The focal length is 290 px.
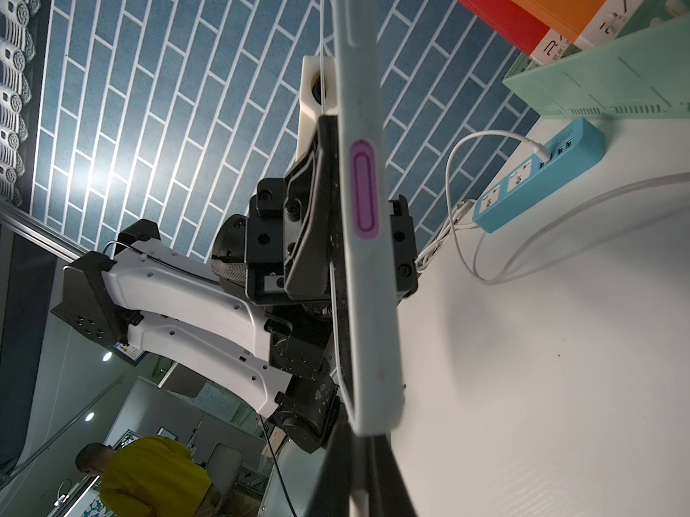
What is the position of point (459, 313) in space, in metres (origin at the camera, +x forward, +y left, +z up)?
(0.372, -0.149, -0.066)

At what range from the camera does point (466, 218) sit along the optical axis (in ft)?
1.708

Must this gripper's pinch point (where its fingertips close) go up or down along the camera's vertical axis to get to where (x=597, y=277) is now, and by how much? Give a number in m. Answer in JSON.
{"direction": "up", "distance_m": 0.040}

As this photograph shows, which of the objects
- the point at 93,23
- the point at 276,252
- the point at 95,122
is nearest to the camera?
the point at 276,252

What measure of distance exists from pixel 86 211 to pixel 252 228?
74.5 cm

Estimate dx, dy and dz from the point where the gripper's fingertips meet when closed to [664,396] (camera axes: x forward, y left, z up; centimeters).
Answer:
(5.7, -17.0, -1.6)

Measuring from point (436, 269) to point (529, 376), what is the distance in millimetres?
292

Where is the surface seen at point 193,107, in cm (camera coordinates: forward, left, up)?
(57.9, 29.2, 27.3)

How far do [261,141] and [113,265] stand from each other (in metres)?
0.355

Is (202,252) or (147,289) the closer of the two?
(147,289)

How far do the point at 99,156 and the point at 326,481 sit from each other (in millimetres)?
803

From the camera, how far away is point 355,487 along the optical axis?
71 millimetres

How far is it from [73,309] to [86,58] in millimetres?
491

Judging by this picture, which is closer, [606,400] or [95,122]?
[606,400]

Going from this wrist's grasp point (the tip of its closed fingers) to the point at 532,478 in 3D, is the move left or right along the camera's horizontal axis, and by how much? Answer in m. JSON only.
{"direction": "right", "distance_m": 0.123}

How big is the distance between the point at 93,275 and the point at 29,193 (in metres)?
0.594

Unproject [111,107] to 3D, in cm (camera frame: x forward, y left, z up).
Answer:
(59.4, 46.0, 27.7)

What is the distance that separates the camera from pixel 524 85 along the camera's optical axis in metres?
0.393

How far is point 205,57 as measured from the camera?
549 mm

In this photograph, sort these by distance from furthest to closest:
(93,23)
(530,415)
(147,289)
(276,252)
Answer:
1. (93,23)
2. (147,289)
3. (530,415)
4. (276,252)

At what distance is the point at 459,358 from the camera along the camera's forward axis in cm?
32.3

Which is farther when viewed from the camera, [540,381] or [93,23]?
[93,23]

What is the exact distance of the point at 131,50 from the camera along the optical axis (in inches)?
21.86

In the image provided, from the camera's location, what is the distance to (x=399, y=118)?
0.553m

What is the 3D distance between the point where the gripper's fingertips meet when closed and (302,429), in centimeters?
31.3

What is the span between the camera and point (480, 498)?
213 millimetres

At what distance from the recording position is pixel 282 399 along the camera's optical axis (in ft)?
1.189
